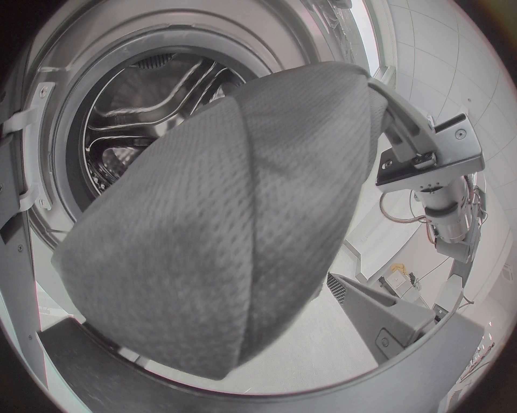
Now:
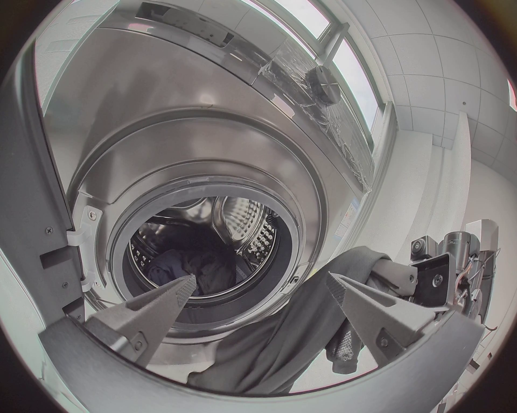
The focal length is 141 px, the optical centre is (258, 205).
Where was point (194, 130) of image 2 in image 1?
out of view
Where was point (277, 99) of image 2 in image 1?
out of view
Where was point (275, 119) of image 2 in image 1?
out of view
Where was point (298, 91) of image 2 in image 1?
out of view
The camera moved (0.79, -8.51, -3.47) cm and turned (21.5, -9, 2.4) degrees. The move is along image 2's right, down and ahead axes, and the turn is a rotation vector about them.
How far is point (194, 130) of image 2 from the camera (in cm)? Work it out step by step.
Same point in image 1: out of view, so can't triangulate
Estimated depth ≈ 12.2 cm
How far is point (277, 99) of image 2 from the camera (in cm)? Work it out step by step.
Same point in image 1: out of view, so can't triangulate
Estimated depth ≈ 13.9 cm
